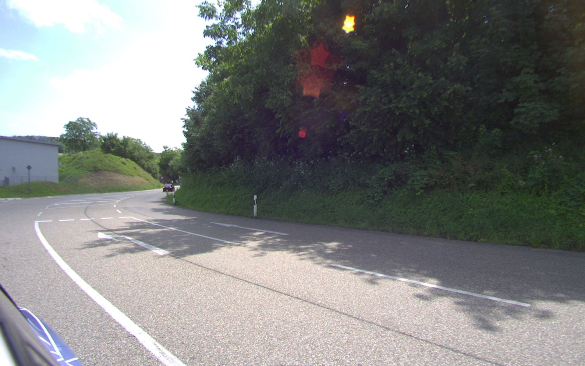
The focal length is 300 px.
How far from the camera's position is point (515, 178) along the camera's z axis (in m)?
9.19

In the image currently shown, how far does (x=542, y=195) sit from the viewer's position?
8537mm

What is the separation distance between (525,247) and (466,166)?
3.96 metres

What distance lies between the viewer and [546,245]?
720cm

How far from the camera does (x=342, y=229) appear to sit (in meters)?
10.2

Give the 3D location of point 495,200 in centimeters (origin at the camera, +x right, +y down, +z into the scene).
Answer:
(619, 53, 908)

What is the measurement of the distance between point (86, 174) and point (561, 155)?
200 feet

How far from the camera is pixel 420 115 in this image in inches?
451

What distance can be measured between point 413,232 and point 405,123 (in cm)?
506

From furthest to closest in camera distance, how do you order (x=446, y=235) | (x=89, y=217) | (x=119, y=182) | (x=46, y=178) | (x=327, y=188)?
(x=119, y=182), (x=46, y=178), (x=89, y=217), (x=327, y=188), (x=446, y=235)

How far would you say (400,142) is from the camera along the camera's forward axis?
1364 centimetres

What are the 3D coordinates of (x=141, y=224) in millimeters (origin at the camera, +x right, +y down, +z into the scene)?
(-5854, 1645, 12120)

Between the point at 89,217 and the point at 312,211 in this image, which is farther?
the point at 89,217

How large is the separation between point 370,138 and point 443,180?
146 inches

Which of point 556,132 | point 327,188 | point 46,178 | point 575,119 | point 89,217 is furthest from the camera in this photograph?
point 46,178

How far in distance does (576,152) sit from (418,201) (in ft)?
15.4

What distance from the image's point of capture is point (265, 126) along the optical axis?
67.9 feet

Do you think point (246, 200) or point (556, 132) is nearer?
point (556, 132)

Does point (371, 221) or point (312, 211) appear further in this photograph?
point (312, 211)

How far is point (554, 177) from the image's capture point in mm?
8701

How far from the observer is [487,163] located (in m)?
10.1

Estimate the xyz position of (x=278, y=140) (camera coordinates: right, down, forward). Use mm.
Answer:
(-613, -2465, 18613)

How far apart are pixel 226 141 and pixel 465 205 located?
627 inches
